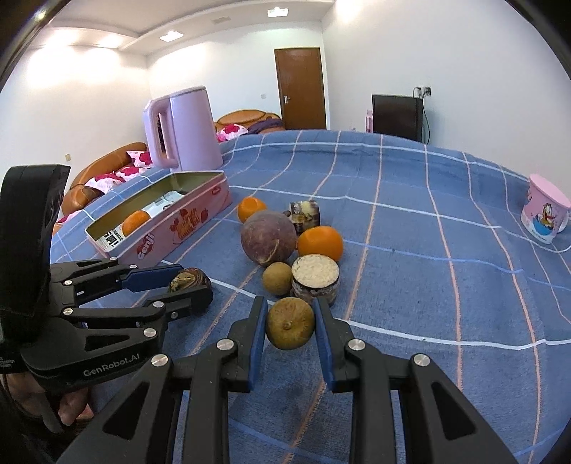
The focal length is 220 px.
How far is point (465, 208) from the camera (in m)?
0.248
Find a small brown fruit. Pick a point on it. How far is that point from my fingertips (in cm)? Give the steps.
Where the fingertips would meet: at (289, 306), depth ≈ 12.9 cm
Small brown fruit: at (276, 277), depth ≈ 15.8 cm
Forward = object depth − fingertip depth = 15.8 − 12.9 = 2.9 cm
Right of the fingertips ≈ -0.9 cm
Down from the fingertips ≈ -1.3 cm
Total distance = √(forward² + right² + down²) = √(2.9² + (-0.9)² + (-1.3)²) = 3.3 cm
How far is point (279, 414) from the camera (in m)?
0.096
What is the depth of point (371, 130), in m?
1.979
